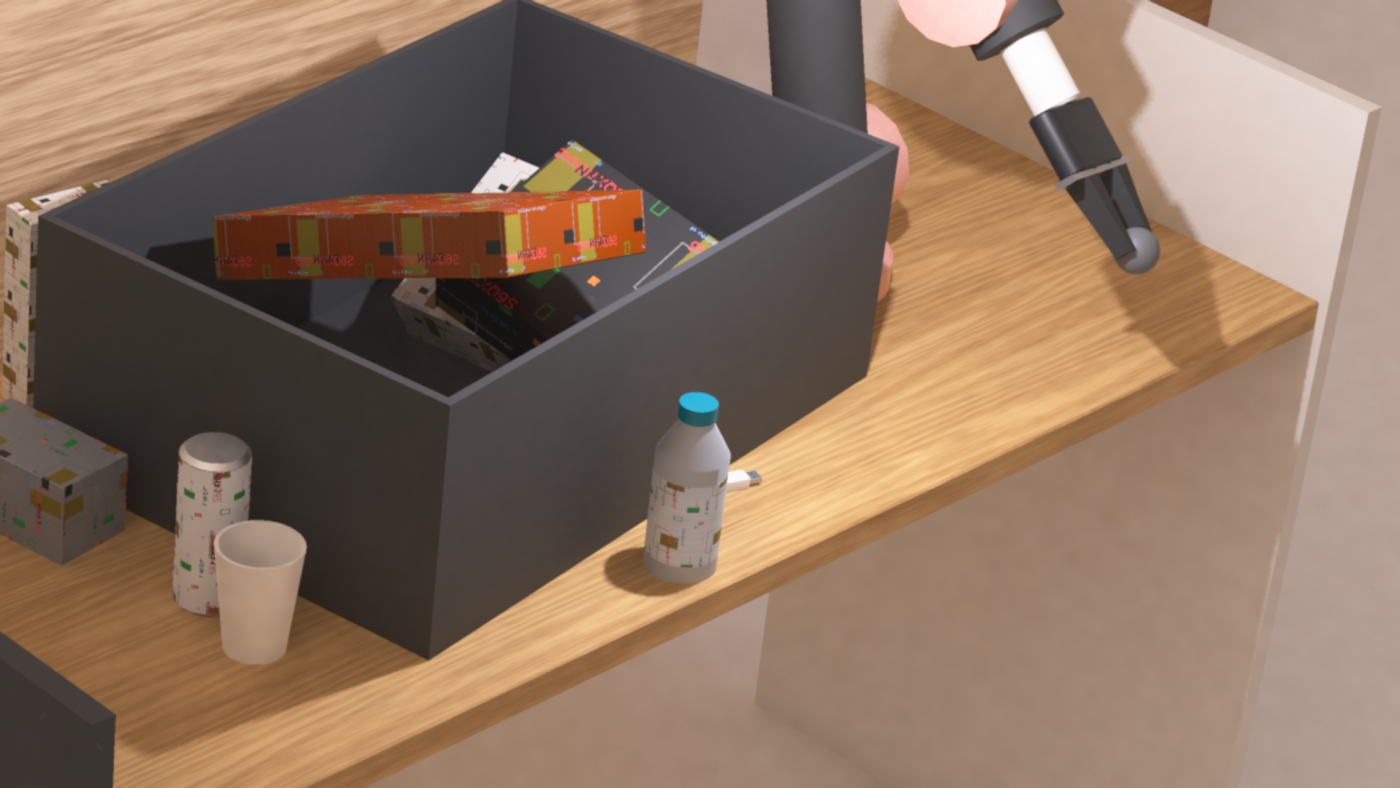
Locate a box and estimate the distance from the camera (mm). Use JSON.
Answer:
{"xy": [57, 485], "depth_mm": 3006}

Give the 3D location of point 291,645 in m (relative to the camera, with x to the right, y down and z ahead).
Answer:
(-0.303, 0.187, 2.977)

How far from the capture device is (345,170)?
3361mm

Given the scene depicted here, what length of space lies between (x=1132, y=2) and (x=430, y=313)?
0.770m

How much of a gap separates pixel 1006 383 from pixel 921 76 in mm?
545

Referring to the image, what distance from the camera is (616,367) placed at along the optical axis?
10.012 ft

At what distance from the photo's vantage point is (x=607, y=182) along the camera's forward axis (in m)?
3.302

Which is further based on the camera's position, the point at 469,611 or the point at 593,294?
the point at 593,294

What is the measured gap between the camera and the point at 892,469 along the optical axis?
3291 millimetres

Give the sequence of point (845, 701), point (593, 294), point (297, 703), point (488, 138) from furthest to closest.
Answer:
point (845, 701), point (488, 138), point (593, 294), point (297, 703)

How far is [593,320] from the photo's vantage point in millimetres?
3001

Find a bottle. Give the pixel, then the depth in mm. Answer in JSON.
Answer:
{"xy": [687, 495], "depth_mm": 3067}

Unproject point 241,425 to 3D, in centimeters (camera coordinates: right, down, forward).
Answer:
(-34.4, 2.4, 300.5)

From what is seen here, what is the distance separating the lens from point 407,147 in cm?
342.7

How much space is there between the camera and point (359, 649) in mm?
2982

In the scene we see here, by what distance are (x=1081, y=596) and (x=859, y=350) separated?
25.64 inches

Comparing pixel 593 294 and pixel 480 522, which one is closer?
pixel 480 522

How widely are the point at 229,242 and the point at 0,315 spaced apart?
1.575ft

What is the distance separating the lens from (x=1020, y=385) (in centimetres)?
343.6
